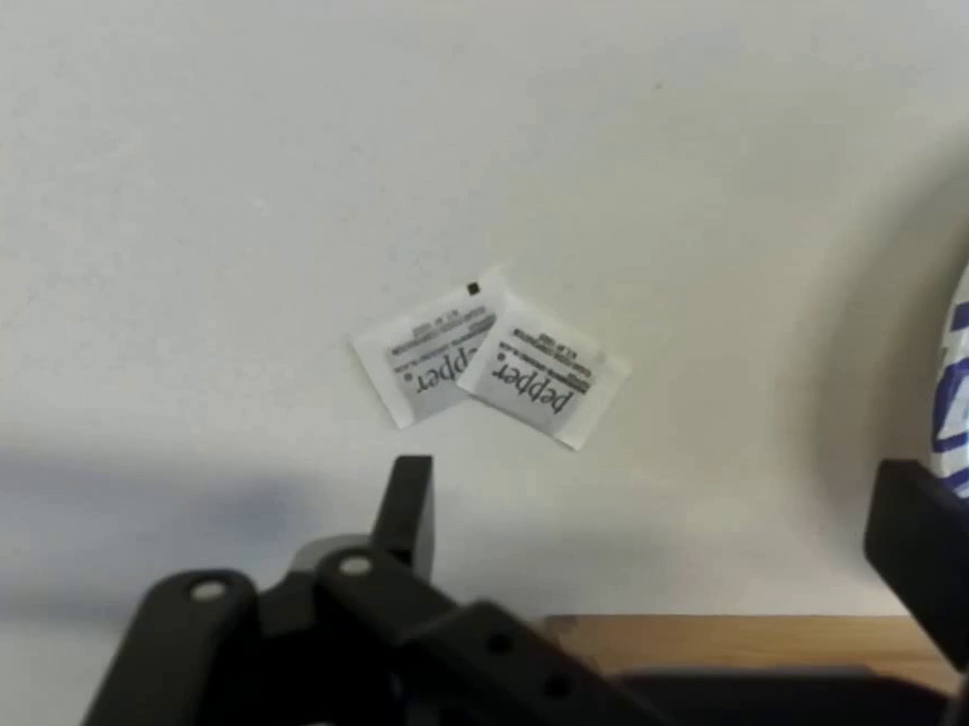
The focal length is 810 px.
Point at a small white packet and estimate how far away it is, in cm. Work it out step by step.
Location: (542, 372)
Endpoints: (519, 419), (572, 327)
Span in the image = sqrt((572 - 519)^2 + (419 - 327)^2) = 106 px
Actual span: about 2.7 cm
Depth = focal length * actual span / span in the image = 810 * 2.7 / 106 = 20.6 cm
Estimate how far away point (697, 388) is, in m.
0.21
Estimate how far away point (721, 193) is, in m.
0.20
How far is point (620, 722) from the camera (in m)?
0.08
